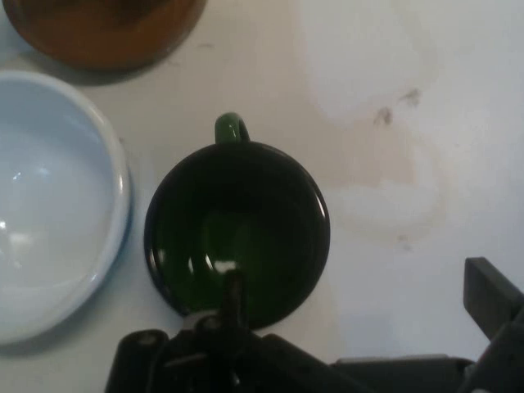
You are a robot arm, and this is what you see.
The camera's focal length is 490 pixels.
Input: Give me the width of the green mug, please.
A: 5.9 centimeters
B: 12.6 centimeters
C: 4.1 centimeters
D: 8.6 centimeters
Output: D
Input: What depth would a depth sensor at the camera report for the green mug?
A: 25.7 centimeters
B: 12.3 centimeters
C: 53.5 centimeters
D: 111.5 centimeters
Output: A
